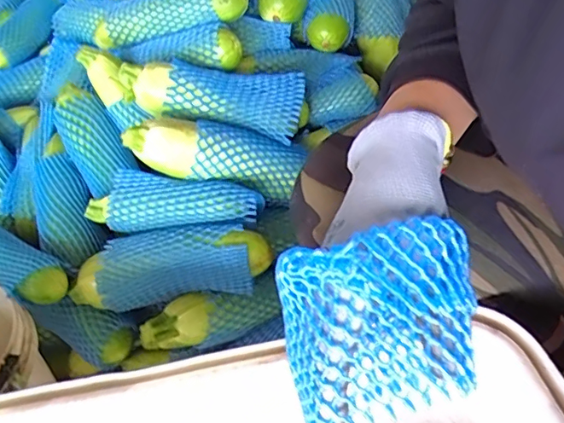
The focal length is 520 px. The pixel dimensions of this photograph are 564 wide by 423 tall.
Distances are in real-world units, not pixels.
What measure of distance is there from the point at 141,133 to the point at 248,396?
0.958 feet

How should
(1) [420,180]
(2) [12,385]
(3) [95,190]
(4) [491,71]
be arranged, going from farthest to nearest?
(3) [95,190]
(2) [12,385]
(1) [420,180]
(4) [491,71]

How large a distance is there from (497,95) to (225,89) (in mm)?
400

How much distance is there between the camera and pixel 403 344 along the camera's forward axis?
27.5 cm

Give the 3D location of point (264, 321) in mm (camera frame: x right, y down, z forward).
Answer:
(-19, 121, 573)

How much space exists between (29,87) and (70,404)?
0.667 m

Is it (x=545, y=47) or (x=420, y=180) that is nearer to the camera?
(x=545, y=47)

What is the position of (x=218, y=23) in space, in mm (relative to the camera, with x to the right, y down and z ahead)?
(-80, -239, 659)

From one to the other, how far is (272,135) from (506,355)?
354 millimetres

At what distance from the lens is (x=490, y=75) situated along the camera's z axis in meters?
0.276

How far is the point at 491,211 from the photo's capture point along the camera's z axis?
39.0 cm

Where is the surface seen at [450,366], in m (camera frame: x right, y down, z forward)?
(0.084, 0.078, 0.267)

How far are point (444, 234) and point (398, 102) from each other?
121mm

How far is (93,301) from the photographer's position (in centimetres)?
57.0

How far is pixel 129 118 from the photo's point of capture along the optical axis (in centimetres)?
64.8

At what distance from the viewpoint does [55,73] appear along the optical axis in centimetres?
78.2

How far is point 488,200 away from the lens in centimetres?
38.9

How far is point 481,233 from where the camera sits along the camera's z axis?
38.8cm

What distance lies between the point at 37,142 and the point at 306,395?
55.1 centimetres

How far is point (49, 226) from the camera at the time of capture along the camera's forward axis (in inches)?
23.76

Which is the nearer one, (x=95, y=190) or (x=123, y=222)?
(x=123, y=222)

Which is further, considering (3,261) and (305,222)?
(3,261)

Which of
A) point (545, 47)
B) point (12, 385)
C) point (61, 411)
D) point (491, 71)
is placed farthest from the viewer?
point (12, 385)
